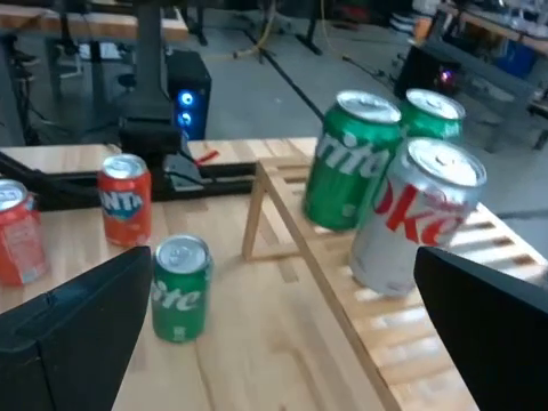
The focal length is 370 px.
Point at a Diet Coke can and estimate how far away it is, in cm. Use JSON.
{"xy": [426, 194], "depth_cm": 24.3}
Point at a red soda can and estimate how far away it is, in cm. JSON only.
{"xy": [2, 216], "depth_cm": 38.7}
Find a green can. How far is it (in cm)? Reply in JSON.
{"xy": [183, 260], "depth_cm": 36.9}
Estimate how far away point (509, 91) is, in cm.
290.9
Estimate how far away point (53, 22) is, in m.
1.267
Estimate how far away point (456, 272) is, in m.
0.089
